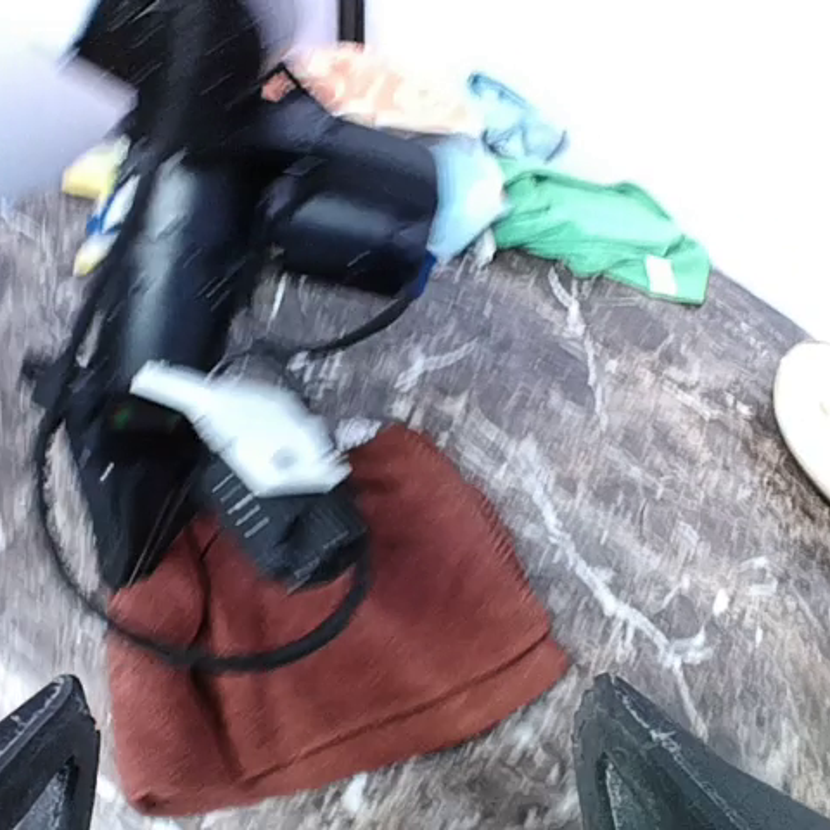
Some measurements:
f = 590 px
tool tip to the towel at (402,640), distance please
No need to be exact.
Straight-line range from the fingertips to the towel at (402,640): 17 centimeters.

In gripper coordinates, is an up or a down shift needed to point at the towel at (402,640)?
In gripper coordinates, the vertical direction toward the towel at (402,640) is down.

